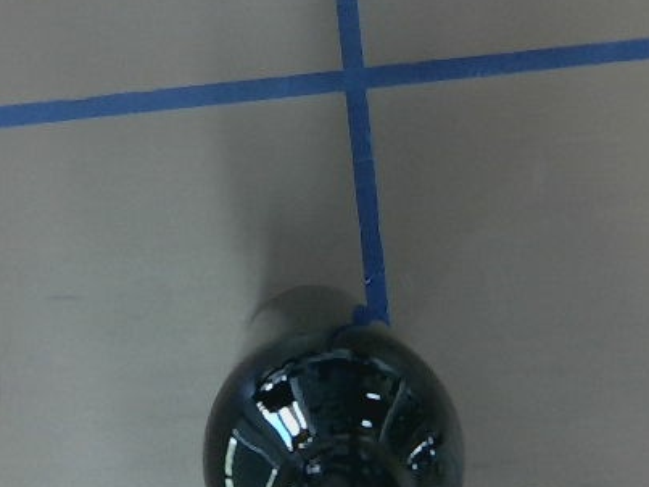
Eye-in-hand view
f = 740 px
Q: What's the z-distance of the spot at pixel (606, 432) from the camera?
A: about 14.3 in
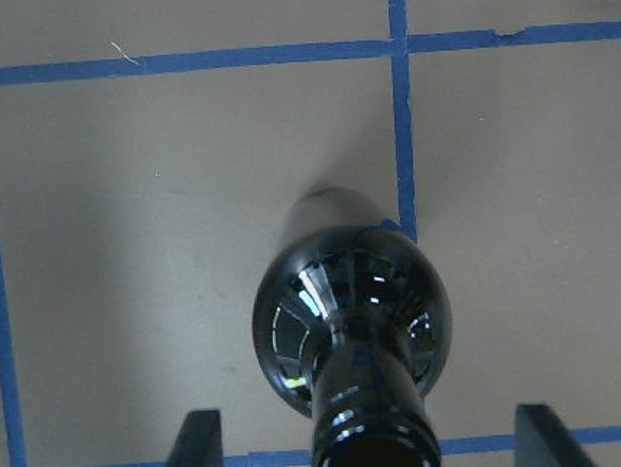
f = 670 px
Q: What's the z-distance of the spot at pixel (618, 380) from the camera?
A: about 15.9 in
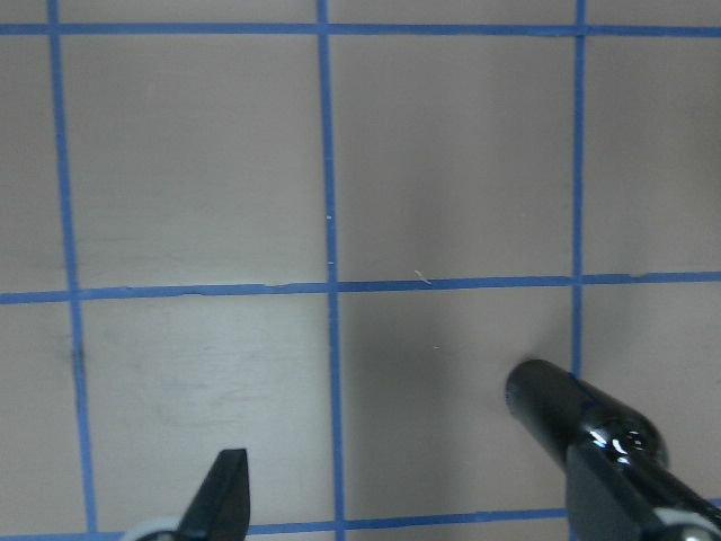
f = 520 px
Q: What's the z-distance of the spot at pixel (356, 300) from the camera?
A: about 19.8 in
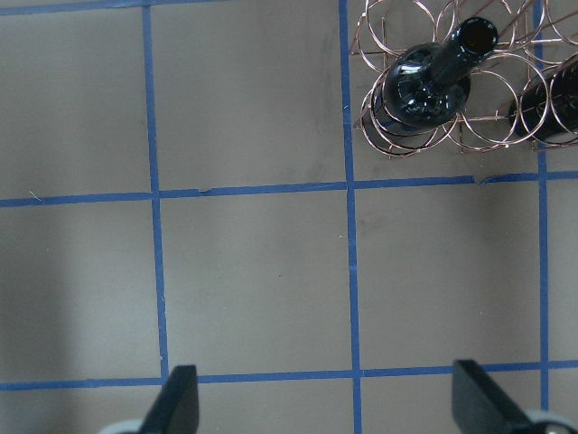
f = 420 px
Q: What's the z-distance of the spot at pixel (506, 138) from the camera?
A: about 18.9 in
